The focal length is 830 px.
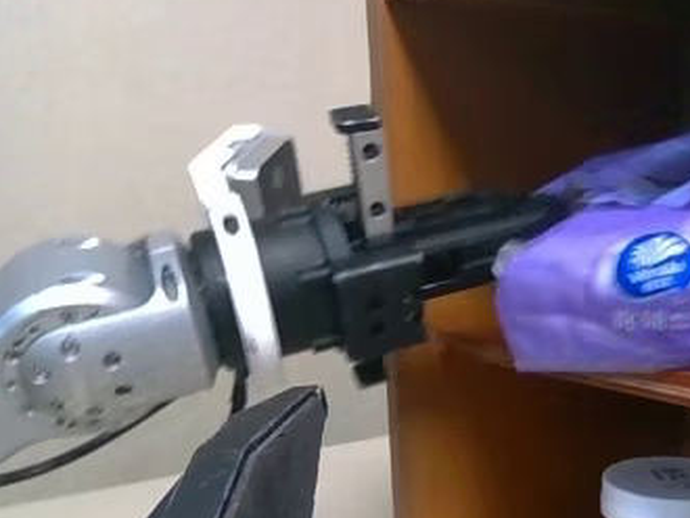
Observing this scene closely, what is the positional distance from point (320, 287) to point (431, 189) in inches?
3.60

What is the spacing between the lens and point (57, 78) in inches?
29.31

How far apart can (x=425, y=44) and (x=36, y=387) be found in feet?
0.640

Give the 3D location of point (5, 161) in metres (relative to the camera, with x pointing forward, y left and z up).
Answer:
(0.736, 0.282, 0.080)

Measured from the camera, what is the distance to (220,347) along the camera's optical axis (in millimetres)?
267

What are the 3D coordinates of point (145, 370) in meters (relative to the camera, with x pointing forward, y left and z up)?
(0.254, 0.059, -0.034)

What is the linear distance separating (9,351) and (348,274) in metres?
0.100

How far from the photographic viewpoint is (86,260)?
0.840 feet

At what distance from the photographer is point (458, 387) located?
345mm

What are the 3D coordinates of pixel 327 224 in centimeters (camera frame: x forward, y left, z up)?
(27.4, 0.5, 1.1)

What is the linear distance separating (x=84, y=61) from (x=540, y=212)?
56.8cm

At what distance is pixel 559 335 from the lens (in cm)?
24.8

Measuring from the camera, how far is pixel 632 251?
0.225 metres

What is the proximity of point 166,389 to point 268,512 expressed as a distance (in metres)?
0.179

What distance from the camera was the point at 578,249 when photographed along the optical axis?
24.1 cm

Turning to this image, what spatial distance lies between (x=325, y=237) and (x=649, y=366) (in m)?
0.109

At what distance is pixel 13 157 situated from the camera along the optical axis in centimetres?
73.7

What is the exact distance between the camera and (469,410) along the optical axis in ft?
1.141
